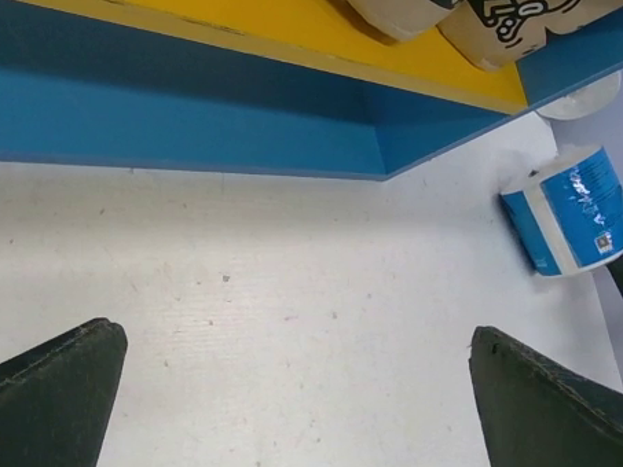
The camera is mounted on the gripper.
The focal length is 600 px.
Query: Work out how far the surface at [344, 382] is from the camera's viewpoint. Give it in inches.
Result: 16.3 inches
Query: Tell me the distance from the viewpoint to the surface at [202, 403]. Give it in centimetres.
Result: 33.6 centimetres
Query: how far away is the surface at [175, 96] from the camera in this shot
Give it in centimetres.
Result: 38.1 centimetres
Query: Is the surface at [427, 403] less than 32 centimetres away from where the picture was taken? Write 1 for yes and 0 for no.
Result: 0
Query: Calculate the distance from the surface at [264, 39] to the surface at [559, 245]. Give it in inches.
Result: 17.8 inches
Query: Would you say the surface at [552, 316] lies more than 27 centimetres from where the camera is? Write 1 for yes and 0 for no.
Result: 1
